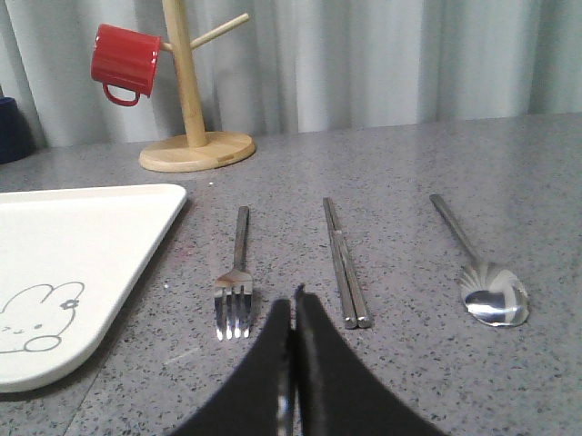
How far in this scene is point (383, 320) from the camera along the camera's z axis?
25.9cm

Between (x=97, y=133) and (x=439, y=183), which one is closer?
(x=439, y=183)

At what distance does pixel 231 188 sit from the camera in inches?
18.71

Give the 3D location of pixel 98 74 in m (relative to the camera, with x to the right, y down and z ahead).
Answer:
(-0.214, -0.151, 0.509)

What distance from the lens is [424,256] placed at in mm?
320

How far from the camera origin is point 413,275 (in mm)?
299

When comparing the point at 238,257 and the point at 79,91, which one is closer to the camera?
the point at 238,257

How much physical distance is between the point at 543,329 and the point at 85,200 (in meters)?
0.42

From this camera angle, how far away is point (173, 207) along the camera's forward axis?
40.3 cm

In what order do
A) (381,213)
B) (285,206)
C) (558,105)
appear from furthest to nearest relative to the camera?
(558,105)
(285,206)
(381,213)

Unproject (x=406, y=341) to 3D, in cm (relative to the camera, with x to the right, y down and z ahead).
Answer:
(6.3, 7.2, 24.2)

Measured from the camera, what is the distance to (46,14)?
24.15 inches

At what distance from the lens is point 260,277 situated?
0.31 metres

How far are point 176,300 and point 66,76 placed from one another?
0.50 m

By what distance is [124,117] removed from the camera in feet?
2.22

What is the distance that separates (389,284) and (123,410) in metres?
0.17

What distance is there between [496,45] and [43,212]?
23.31 inches

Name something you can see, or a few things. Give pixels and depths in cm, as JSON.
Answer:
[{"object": "fork", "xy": [237, 277], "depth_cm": 29.0}, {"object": "chopsticks", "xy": [346, 267], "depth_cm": 31.3}, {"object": "spoon", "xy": [477, 263], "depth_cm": 30.8}]
